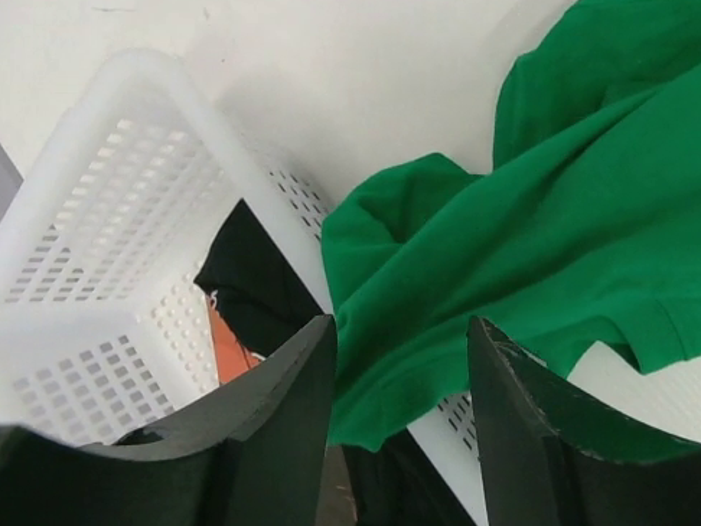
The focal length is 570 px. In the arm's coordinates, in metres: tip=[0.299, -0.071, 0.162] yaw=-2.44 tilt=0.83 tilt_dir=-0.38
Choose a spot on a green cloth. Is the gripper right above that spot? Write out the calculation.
Green cloth: pixel (633, 198)
Spot straight below the gripper: (458, 296)
Offset right in the picture ≈ 0.049 m
Offset up in the picture ≈ 0.032 m
Picture right, in the arm's axes = (cos(yaw), sin(yaw)) = (cos(-2.44), sin(-2.44)) = (-0.764, -0.645)
Picture up, in the arm's axes = (-sin(yaw), cos(yaw)) = (0.645, -0.764)
Move = offset right × picture right + offset up × picture up = 0.049 × (-0.764, -0.645) + 0.032 × (0.645, -0.764) = (-0.017, -0.056) m
Target = tip + move = (0.299, -0.071) + (-0.017, -0.056) = (0.282, -0.127) m
Distance to move = √((-0.017)² + (-0.056)²) = 0.059 m
Lined up (within 0.02 m)? 0.059 ≥ 0.02, so no
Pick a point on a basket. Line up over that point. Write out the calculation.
Basket: pixel (100, 241)
Spot straight below the gripper: (458, 296)
Offset right in the picture ≈ -0.246 m
Offset up in the picture ≈ -0.003 m
Picture right, in the arm's axes = (cos(yaw), sin(yaw)) = (cos(-2.44), sin(-2.44)) = (-0.764, -0.645)
Picture up, in the arm's axes = (-sin(yaw), cos(yaw)) = (0.645, -0.764)
Move = offset right × picture right + offset up × picture up = -0.246 × (-0.764, -0.645) + (-0.003) × (0.645, -0.764) = (0.186, 0.161) m
Target = tip + move = (0.299, -0.071) + (0.186, 0.161) = (0.485, 0.090) m
Distance to move = √(0.186² + 0.161²) = 0.246 m
Lined up before moving (within 0.02 m)? 0.246 ≥ 0.02, so no
